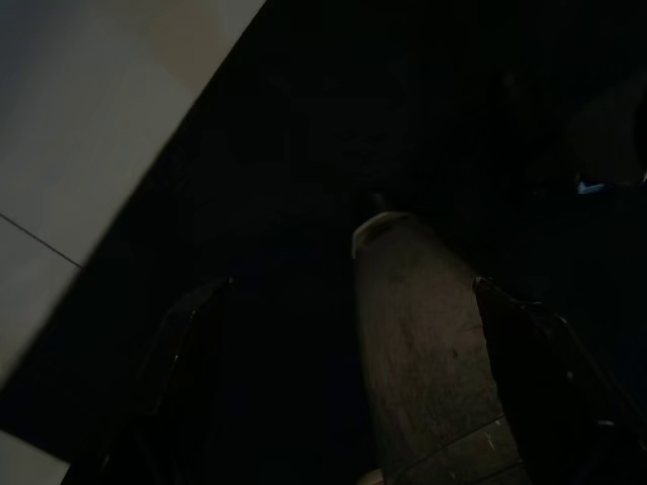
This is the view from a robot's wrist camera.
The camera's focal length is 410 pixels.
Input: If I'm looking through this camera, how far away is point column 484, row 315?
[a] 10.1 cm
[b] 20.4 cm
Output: a
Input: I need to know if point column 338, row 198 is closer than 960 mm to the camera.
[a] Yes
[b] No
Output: a
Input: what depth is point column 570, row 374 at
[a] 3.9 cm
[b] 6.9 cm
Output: b
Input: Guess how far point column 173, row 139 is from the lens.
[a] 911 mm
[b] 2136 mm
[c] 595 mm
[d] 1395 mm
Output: c
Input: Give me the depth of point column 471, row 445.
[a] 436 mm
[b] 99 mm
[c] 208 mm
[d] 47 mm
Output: b
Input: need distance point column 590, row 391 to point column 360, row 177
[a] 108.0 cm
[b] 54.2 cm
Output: b
